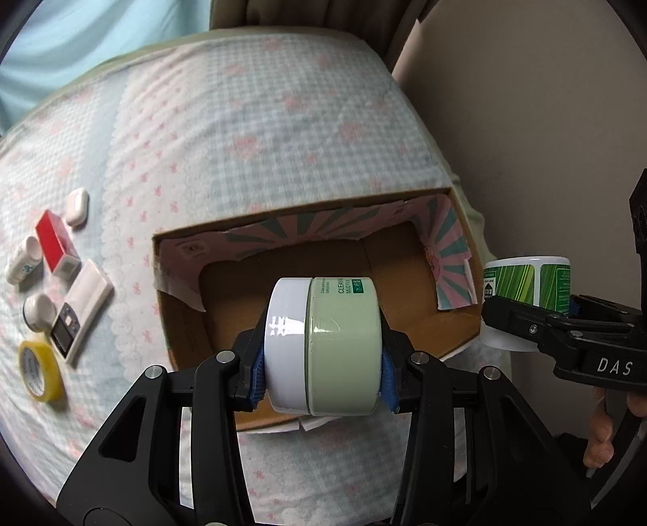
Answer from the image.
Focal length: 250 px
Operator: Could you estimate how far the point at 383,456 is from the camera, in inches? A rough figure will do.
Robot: Approx. 9 inches.
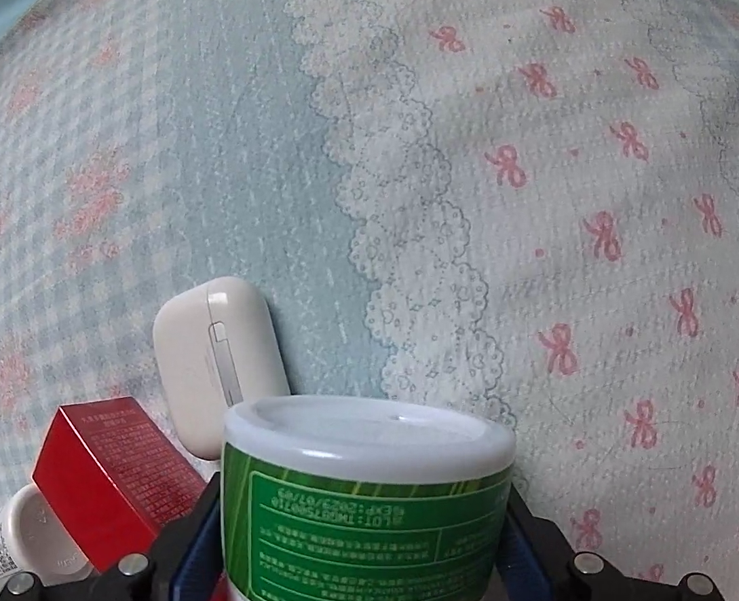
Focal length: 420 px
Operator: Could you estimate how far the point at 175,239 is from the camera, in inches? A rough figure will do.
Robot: Approx. 6 inches.
